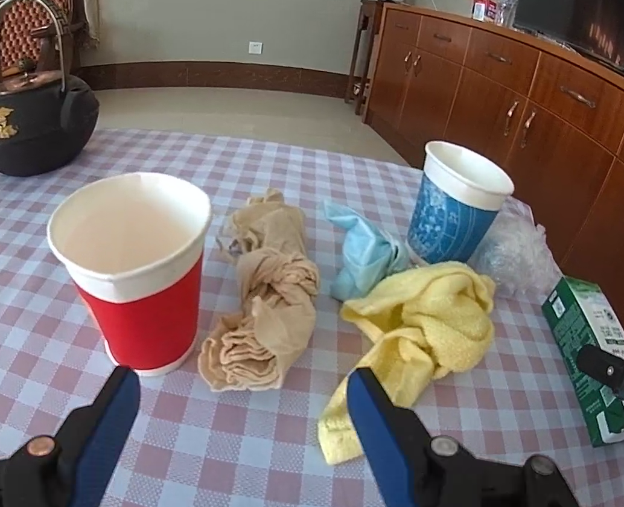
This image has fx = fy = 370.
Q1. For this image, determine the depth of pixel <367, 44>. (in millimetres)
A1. 2127

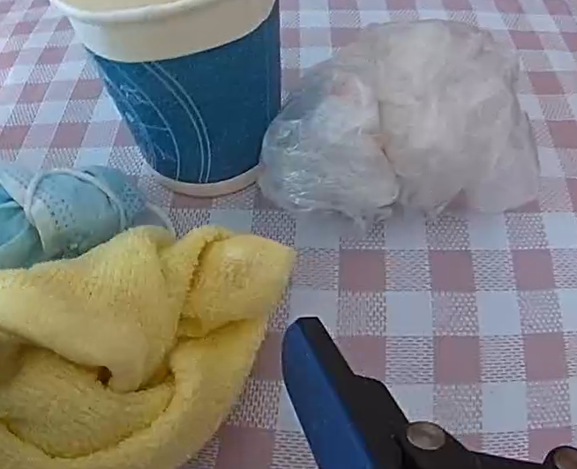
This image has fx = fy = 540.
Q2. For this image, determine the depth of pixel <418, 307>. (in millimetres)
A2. 162

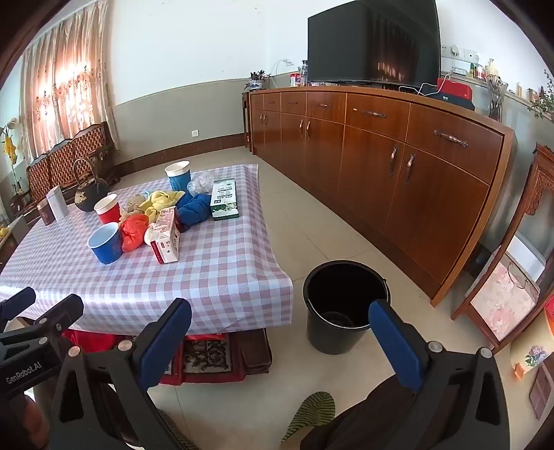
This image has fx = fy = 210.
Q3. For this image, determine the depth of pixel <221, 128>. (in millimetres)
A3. 2519

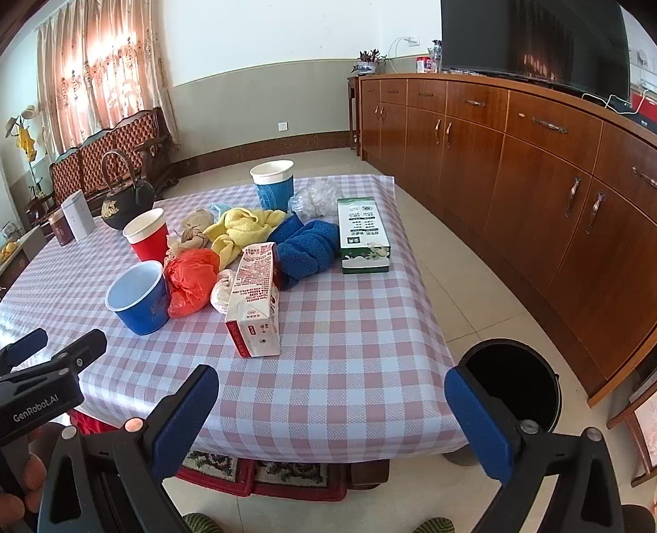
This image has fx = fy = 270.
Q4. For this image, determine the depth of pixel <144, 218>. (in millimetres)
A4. 336

